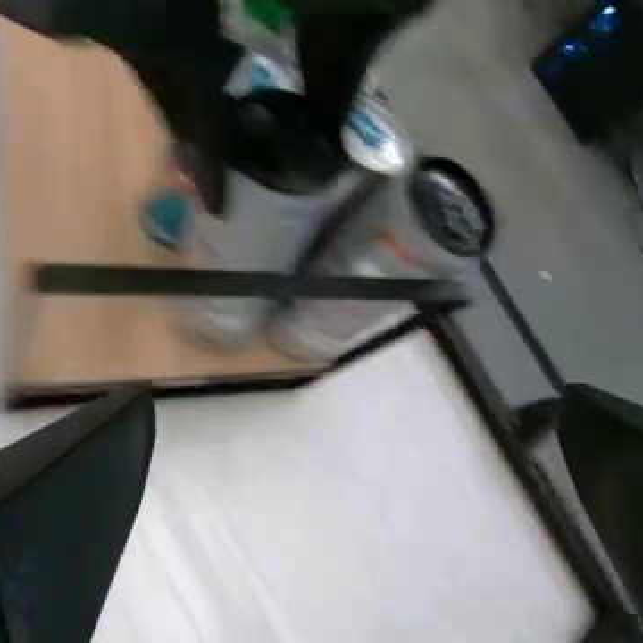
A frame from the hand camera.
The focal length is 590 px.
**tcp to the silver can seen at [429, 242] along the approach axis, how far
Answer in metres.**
0.162 metres forward.

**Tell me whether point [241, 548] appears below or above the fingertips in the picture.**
Point [241, 548] appears below the fingertips in the picture.

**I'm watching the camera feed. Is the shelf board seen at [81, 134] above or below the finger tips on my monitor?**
In the 2D image, the shelf board seen at [81, 134] is above the finger tips.

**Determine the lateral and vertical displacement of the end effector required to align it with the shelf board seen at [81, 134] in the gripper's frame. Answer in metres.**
Move 0.153 metres to the left and 0.038 metres up.

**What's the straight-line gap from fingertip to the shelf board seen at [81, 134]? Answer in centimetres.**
About 33.0 centimetres straight-line.

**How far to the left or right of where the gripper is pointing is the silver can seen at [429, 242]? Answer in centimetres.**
Roughly 4.5 centimetres to the right.

